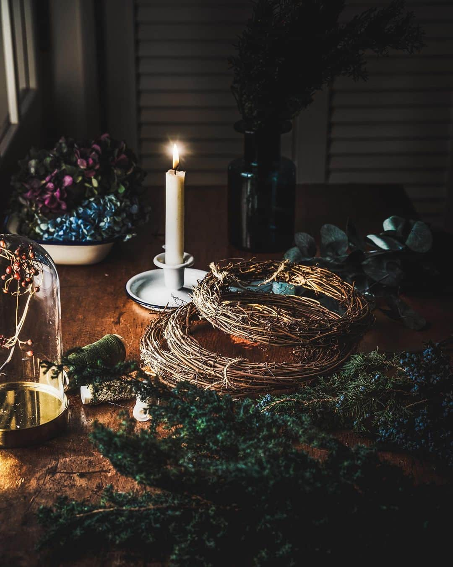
From the viewpoint of this photo, the white ceramic bowl near [70, 249] is 131.1 cm away.
In this image, the depth of the blue glass vase near [261, 191] is roughly 135.5 cm.
Seen from the camera, the white candle holder near [165, 284] lies at a depth of 125.3 cm.
In this image, the depth of the white candle near [174, 213] is roughly 116.1 cm.
The depth at the woven vine ring near [228, 371] is 97.8 cm.
